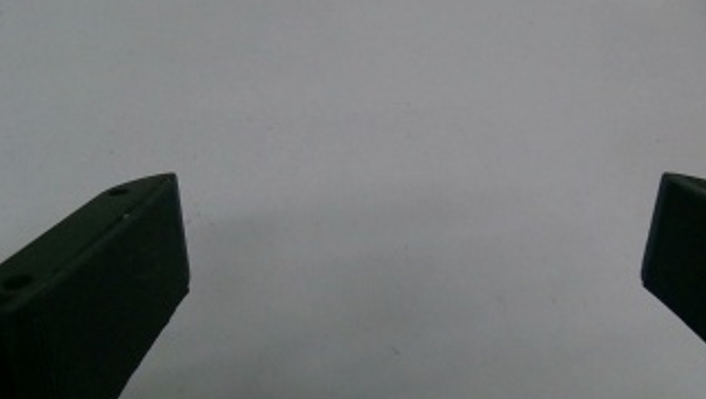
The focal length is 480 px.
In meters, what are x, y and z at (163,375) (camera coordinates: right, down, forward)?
(-0.046, 0.043, 0.122)

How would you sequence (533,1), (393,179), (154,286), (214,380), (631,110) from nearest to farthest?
(154,286) → (214,380) → (393,179) → (631,110) → (533,1)

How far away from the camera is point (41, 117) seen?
0.155m

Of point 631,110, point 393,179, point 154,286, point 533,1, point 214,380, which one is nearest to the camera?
point 154,286

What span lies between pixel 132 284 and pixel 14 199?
9.0 centimetres

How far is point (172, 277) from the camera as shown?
86 millimetres

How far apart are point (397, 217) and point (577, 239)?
6.4cm

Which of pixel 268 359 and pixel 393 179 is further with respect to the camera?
pixel 393 179

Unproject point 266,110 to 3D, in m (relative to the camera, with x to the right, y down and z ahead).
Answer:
(-0.030, -0.031, 0.170)

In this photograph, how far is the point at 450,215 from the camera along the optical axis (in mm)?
159

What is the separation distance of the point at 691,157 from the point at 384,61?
13.6 cm

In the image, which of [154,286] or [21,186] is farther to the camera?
[21,186]

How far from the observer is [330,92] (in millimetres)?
180

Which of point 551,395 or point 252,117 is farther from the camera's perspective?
point 252,117

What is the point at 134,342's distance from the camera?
7.6 centimetres

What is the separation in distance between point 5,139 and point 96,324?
113 millimetres

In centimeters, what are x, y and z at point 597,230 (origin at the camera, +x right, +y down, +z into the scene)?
(8.7, 1.1, 16.5)

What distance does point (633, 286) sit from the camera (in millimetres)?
156

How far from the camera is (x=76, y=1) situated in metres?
0.183

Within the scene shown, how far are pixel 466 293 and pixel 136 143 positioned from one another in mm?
113

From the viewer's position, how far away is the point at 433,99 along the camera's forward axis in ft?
0.611

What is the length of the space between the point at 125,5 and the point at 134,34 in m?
0.017

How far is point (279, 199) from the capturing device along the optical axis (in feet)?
0.500
